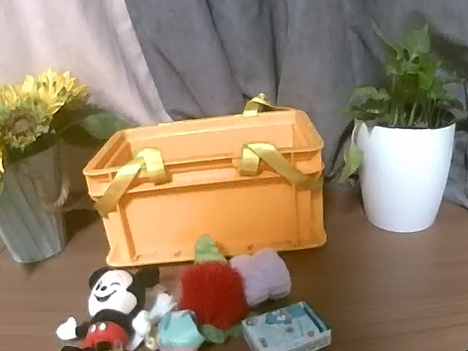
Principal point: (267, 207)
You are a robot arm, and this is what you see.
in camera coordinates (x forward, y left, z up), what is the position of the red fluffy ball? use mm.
(421, 63, -69)
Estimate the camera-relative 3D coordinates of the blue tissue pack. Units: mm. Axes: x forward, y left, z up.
(397, -13, -104)
